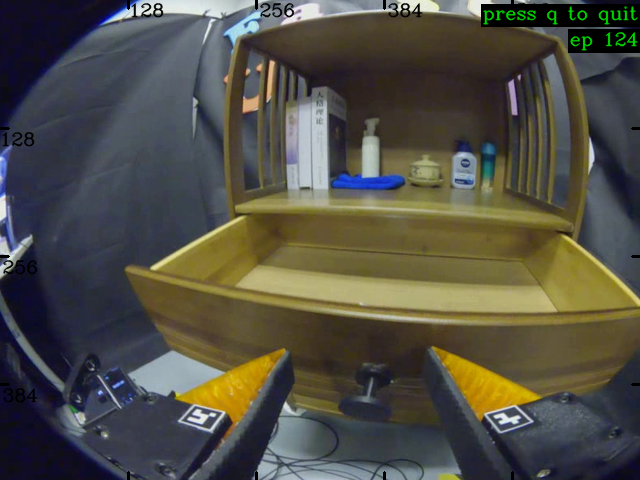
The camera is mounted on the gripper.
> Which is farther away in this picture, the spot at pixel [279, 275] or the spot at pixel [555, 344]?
spot at pixel [279, 275]
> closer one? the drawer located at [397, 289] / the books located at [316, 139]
drawer
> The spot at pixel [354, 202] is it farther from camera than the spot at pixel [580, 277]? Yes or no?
yes
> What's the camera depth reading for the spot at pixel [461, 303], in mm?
287
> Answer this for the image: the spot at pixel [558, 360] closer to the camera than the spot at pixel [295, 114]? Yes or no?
yes
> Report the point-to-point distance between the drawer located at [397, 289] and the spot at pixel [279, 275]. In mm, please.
185
